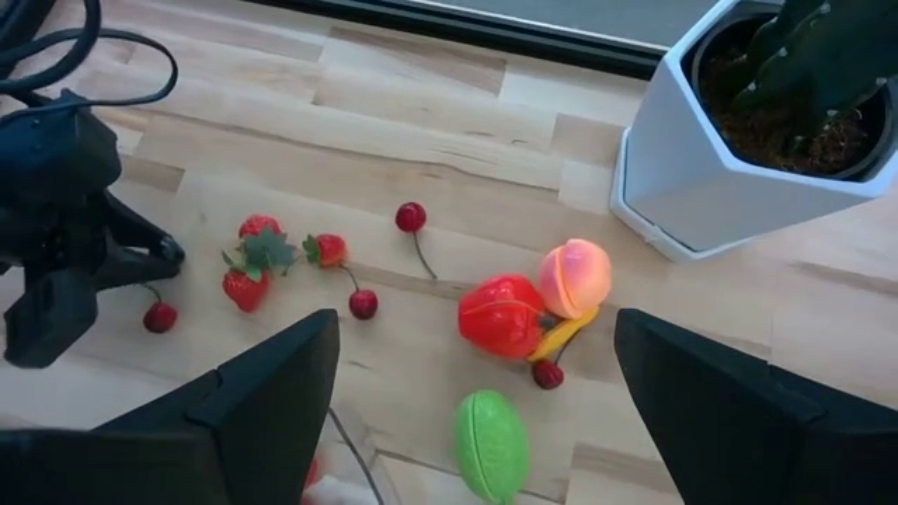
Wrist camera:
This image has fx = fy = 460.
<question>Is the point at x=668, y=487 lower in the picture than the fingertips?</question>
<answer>Yes.</answer>
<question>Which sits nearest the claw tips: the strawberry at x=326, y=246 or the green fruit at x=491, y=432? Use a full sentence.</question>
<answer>Of the two candidates, the strawberry at x=326, y=246 and the green fruit at x=491, y=432, the one nearest the TCP is the green fruit.</answer>
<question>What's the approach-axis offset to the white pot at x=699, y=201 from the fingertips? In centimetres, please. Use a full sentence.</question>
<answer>Counting only the direction the gripper points, the white pot at x=699, y=201 is ahead of the jaw tips by 18.0 cm.</answer>
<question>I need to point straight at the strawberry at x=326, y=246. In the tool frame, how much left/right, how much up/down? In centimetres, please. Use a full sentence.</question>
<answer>The in-plane displacement from the gripper axis to the strawberry at x=326, y=246 amounts to 10.5 cm to the left and 6.8 cm down.</answer>
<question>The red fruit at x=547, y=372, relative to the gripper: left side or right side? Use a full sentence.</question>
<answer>With respect to the fingers, the red fruit at x=547, y=372 is located on the right.</answer>
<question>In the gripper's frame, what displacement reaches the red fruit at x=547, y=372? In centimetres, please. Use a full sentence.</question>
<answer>The hand-frame displacement from the fingertips to the red fruit at x=547, y=372 is 6.1 cm to the right, 14.2 cm down and 17.8 cm forward.</answer>
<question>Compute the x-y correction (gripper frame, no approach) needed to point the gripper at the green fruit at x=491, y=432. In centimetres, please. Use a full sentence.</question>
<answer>The in-plane displacement from the gripper axis to the green fruit at x=491, y=432 amounts to 1.8 cm to the right and 15.6 cm down.</answer>
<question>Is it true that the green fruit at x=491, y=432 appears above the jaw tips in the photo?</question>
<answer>No.</answer>
